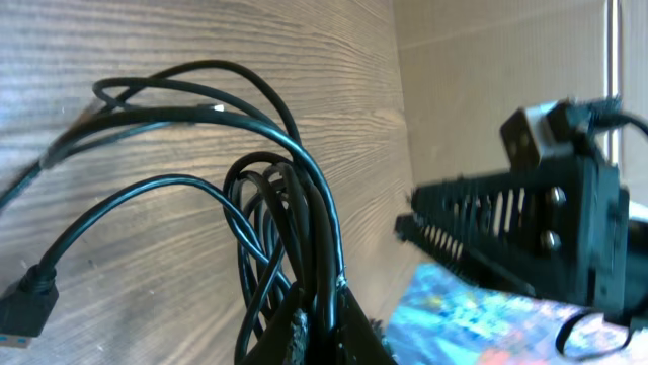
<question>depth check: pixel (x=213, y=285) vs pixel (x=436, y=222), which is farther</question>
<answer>Pixel (x=213, y=285).</answer>
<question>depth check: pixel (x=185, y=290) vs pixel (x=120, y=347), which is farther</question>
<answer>Pixel (x=185, y=290).</answer>
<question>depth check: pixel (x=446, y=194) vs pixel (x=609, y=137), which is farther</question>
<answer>Pixel (x=609, y=137).</answer>
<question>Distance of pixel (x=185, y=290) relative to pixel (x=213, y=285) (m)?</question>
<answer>0.028 m.</answer>
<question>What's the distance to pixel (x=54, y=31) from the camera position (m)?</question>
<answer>0.191 m.</answer>
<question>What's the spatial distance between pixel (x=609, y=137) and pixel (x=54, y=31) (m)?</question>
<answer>0.927 m.</answer>
